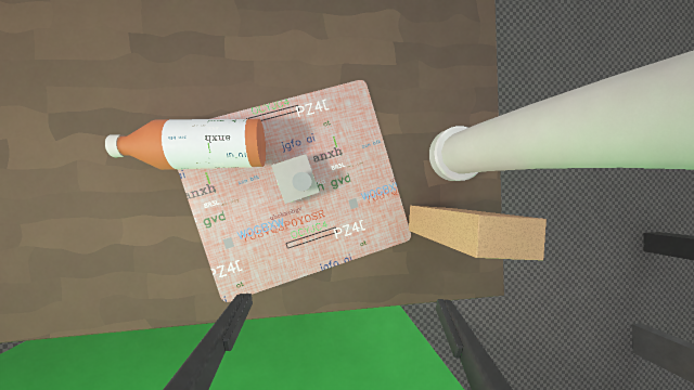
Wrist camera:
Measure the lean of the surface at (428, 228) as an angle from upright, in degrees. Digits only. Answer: 0
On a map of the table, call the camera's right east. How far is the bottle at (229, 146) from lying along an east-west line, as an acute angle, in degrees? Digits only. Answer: 3
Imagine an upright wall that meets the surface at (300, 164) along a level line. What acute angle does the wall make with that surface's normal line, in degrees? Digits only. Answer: 0
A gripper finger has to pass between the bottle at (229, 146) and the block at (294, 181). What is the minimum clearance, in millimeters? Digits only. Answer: 11
